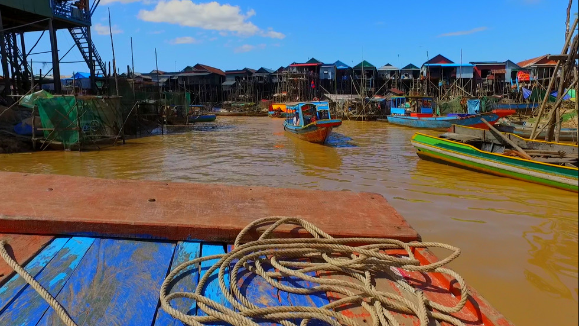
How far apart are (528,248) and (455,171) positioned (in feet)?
17.0

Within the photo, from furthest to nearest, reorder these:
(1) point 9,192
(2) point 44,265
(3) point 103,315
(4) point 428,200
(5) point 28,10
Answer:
(5) point 28,10, (4) point 428,200, (1) point 9,192, (2) point 44,265, (3) point 103,315

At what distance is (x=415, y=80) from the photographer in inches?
1694

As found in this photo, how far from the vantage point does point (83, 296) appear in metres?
1.80

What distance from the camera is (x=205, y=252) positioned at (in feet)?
7.43

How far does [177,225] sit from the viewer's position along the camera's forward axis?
2314 mm

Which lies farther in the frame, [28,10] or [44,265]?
[28,10]

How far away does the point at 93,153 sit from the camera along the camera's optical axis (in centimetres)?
1290

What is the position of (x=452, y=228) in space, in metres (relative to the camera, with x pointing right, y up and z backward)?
(2.54, -1.02, -5.57)

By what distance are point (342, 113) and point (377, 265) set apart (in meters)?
31.5

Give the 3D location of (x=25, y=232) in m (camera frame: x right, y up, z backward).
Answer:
(-1.72, -0.45, -2.31)

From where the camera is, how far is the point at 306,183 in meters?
8.77

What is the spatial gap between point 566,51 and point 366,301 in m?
9.23

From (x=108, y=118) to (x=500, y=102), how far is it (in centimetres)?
3042

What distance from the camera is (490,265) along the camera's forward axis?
14.5 feet

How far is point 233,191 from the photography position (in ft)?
10.3

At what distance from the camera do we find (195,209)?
2.64m

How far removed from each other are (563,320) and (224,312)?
11.4 feet

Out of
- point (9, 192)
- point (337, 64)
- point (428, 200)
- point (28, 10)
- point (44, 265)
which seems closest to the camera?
point (44, 265)

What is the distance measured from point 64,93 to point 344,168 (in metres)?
18.8

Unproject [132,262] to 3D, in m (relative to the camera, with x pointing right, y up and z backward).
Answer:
(-0.93, -0.59, -2.10)

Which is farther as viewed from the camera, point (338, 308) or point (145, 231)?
point (145, 231)

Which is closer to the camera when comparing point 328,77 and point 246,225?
point 246,225
